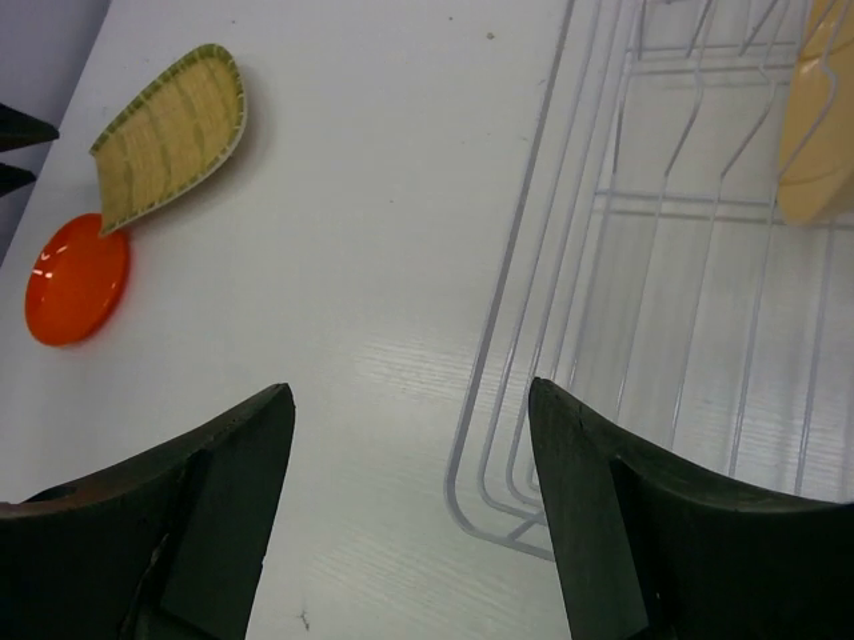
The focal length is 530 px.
If the hand keeps moving straight where it points, how far until the fingertips are level with the dish rack at (659, 292) (m)?
About 0.146 m.
Need to know: does aligning with the dish rack at (659, 292) require a leftward move of the jaws? (Y/N)
N.
